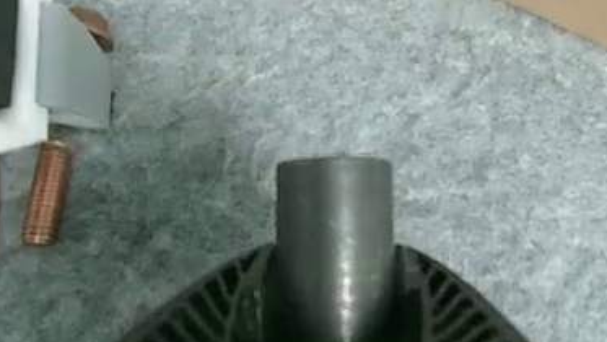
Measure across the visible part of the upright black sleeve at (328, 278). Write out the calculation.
True span ≈ 2.0 cm
Edge pixels: (269, 278), (397, 278)
Span in the image = 397 − 269 = 128 px
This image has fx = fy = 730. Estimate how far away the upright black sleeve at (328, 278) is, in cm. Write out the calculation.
Distance = focal length × true span / span in the image = 730 × 2.0 / 128 = 11.4 cm
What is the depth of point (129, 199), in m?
0.21
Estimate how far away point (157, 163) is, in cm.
21.8
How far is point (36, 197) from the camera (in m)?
0.20
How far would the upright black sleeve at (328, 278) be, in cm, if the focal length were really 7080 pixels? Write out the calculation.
Distance = focal length × true span / span in the image = 7080 × 2.0 / 128 = 110.6 cm
